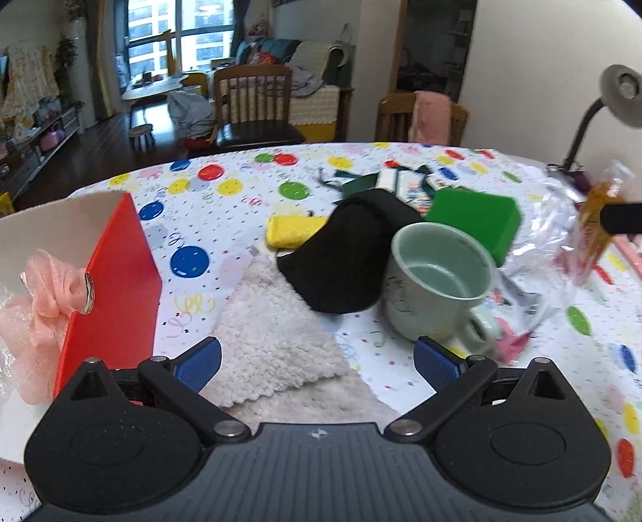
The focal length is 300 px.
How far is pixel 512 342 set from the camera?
200 mm

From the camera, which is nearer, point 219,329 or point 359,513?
point 359,513

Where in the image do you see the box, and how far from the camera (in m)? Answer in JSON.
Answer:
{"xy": [116, 289], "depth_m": 0.169}

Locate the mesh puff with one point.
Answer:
(48, 289)

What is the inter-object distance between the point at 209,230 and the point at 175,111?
218.8 centimetres

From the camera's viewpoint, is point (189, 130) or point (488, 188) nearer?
point (488, 188)

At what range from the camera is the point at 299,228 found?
0.307 meters

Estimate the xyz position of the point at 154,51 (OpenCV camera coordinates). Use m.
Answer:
(-2.457, -3.237, 3.127)

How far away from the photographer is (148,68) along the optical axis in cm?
328.3

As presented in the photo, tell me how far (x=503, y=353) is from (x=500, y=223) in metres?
0.118

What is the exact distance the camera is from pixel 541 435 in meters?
0.042

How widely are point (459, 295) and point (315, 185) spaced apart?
255mm

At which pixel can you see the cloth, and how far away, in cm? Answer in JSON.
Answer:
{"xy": [345, 261], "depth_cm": 23.0}

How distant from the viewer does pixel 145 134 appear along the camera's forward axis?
7.396 feet

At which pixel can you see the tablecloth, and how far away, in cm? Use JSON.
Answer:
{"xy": [241, 177], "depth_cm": 42.4}

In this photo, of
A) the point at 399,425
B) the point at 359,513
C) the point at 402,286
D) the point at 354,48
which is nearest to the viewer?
the point at 359,513

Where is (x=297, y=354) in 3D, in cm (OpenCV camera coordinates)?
(-1.4, 6.1, 20.5)

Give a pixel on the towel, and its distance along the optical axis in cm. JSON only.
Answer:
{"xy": [273, 337], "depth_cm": 21.0}

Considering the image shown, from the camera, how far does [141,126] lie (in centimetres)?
226.2

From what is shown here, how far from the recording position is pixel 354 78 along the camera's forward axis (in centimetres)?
172.2

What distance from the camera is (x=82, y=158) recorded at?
2.205 m

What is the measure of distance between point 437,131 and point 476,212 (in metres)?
0.910
